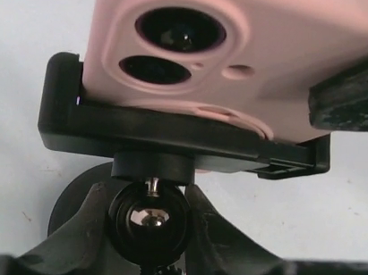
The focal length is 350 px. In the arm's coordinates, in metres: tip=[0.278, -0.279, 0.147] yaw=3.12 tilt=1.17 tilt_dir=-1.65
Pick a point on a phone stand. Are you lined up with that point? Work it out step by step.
Phone stand: pixel (163, 136)
Going straight down, the gripper lands at: (152, 184)
Offset right in the picture ≈ -0.005 m (measured in the arm's xy plane; from this camera angle, the point appears right of the landing spot)
Offset up in the picture ≈ 0.004 m
Picture right, in the arm's axes = (cos(yaw), sin(yaw)) = (cos(3.12), sin(3.12)) = (-1.000, 0.022)
Picture up, in the arm's axes = (-sin(yaw), cos(yaw)) = (-0.022, -1.000)
Move = offset right × picture right + offset up × picture up = -0.005 × (-1.000, 0.022) + 0.004 × (-0.022, -1.000) = (0.005, -0.004) m
Goal = tip + move = (0.278, -0.279) + (0.005, -0.004) = (0.283, -0.283) m
Length of the move = √(0.005² + (-0.004)²) = 0.006 m
Lined up (within 0.02 m)? 0.006 < 0.02, so yes
